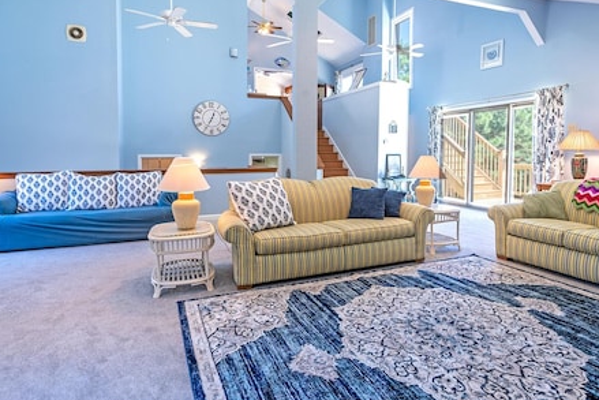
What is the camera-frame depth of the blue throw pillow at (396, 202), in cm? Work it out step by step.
Opposite edges: (395, 190), (395, 217)
Physical size across the line of sight ≈ 28.6 cm
Size in pixels = 217 - 190 = 27 px
Focal length ≈ 450 px
Distance from the camera = focal length × physical size / size in pixels = 450 × 28.6 / 27 = 476.7 cm
